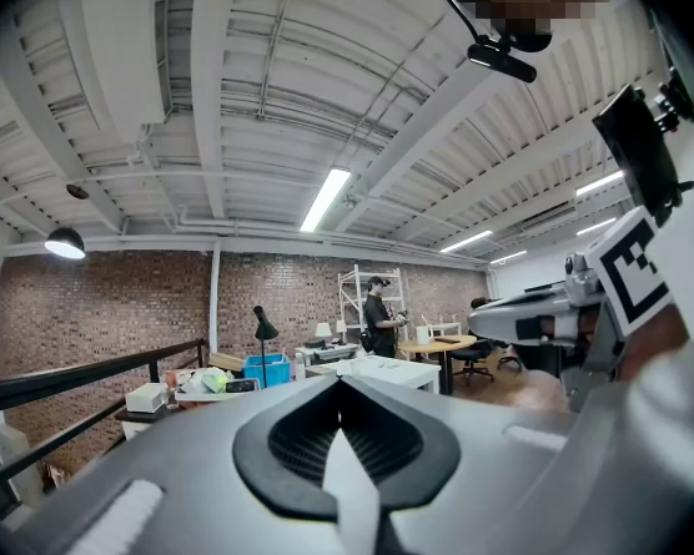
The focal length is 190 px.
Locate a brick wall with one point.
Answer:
(117,332)

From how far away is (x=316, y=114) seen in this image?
1460 mm

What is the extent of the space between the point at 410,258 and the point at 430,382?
12.811 feet

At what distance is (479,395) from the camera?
185.0cm

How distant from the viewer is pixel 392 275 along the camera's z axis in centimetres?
338.2

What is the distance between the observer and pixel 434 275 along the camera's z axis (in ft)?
16.542

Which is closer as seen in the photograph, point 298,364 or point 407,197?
point 298,364

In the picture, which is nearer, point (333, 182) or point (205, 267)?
point (333, 182)

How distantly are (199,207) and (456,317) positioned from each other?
6470mm

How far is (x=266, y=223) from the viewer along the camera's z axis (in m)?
2.653

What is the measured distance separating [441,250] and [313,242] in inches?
119.06

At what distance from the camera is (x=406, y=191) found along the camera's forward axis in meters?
2.868

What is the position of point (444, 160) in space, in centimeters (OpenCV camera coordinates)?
(134.2, -159.4, 221.9)

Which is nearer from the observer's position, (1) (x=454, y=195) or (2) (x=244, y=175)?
(2) (x=244, y=175)

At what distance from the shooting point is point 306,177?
2.284 m

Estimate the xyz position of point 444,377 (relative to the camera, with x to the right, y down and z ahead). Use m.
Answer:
(1.181, 1.173, 1.967)

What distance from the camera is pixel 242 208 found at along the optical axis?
2.678 m

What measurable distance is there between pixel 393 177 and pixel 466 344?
6.521 ft
